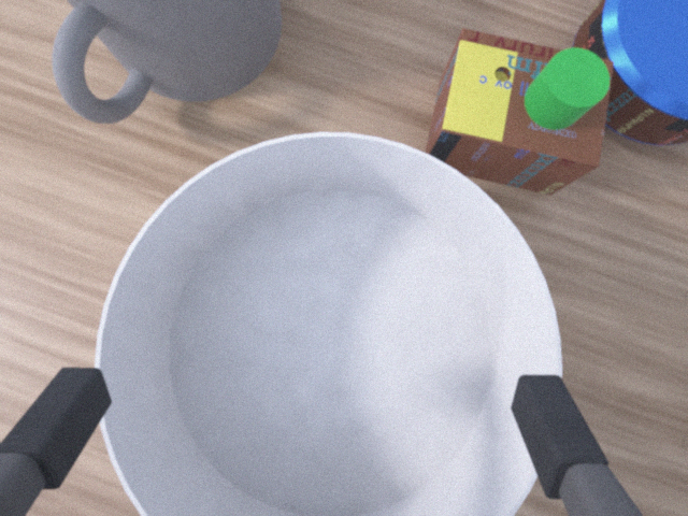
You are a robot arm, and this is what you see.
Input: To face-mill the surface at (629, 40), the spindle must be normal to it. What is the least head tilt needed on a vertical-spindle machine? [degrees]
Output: 0
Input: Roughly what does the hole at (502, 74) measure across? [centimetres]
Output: 0.7
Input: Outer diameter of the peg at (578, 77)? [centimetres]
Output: 2.4
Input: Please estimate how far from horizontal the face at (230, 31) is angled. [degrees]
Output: 89
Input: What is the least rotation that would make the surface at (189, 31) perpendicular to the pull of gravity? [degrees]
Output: 90
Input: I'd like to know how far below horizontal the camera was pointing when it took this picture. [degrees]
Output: 81
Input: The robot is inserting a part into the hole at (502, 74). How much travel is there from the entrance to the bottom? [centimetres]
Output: 0.4
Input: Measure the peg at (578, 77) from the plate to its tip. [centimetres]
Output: 1.9
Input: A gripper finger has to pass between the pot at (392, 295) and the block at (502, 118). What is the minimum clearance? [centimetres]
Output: 2.4
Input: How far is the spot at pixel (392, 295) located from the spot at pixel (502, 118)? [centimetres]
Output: 8.8
